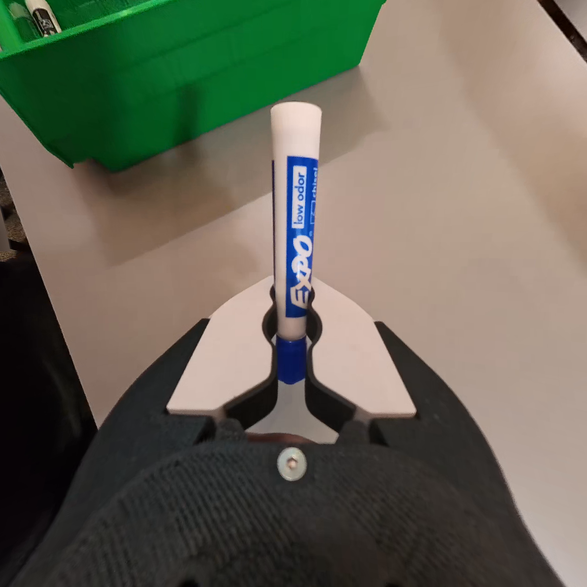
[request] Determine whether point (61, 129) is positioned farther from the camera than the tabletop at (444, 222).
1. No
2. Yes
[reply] 1. No
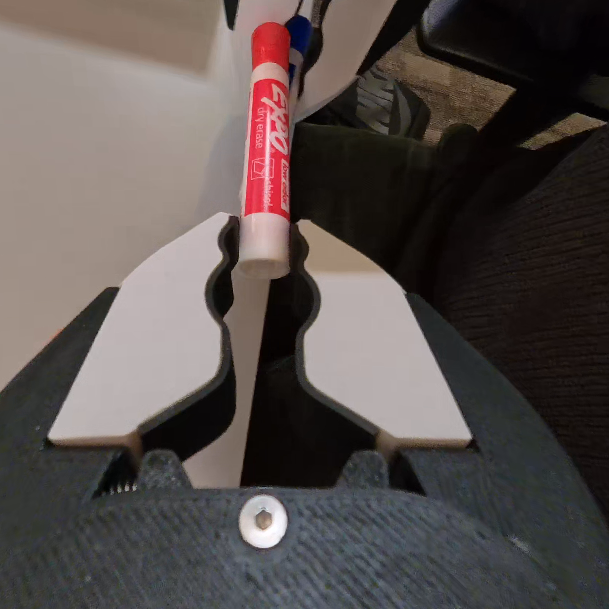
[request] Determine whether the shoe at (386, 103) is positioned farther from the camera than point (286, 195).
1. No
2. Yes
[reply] 2. Yes
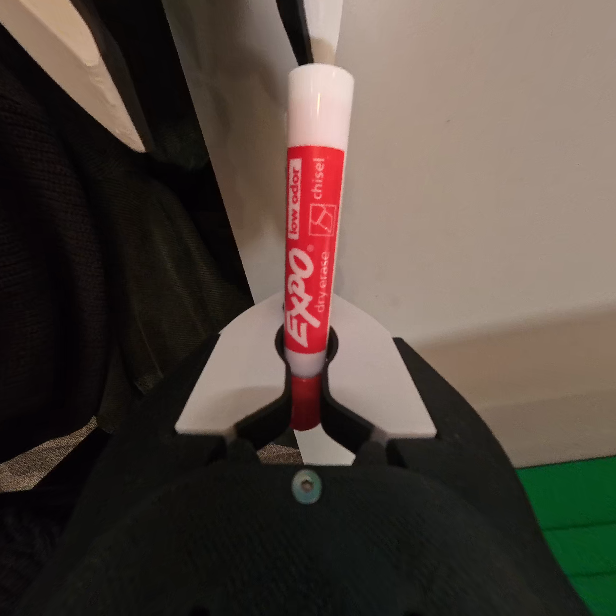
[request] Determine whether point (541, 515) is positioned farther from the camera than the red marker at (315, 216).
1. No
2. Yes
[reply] 2. Yes
